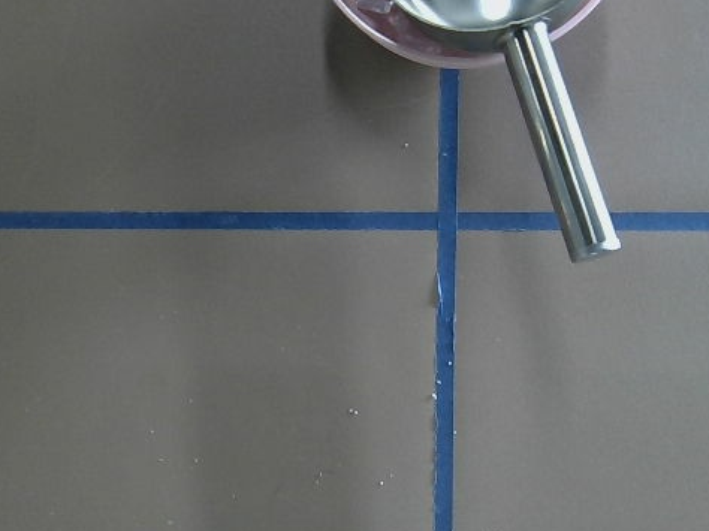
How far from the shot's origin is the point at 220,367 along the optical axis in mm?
384

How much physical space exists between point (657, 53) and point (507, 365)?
0.599 feet

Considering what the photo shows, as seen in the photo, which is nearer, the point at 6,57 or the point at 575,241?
the point at 575,241

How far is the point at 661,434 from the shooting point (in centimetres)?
35.9

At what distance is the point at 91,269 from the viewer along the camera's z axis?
0.392m

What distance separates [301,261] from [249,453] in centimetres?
11.0

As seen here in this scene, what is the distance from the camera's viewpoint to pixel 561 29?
0.297 metres

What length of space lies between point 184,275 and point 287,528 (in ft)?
0.493

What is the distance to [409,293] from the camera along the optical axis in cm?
37.3

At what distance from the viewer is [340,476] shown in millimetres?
377

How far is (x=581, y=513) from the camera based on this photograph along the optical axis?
363 mm

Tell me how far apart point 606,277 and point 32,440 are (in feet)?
1.084

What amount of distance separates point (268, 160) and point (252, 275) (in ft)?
0.210

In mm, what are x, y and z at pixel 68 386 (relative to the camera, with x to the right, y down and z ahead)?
(-161, 68, 393)

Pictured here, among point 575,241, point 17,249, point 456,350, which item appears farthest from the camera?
point 17,249

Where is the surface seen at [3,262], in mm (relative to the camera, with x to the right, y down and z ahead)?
(-198, -2, 397)

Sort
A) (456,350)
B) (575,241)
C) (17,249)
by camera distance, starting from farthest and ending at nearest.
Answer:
(17,249)
(456,350)
(575,241)

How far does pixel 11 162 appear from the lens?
397mm

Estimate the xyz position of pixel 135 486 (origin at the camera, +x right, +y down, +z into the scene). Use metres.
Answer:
(-0.122, 0.124, 0.389)

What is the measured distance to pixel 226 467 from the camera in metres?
0.383

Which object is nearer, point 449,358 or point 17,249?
point 449,358

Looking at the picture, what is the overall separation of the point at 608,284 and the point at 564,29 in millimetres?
137

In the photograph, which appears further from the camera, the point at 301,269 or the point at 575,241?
the point at 301,269
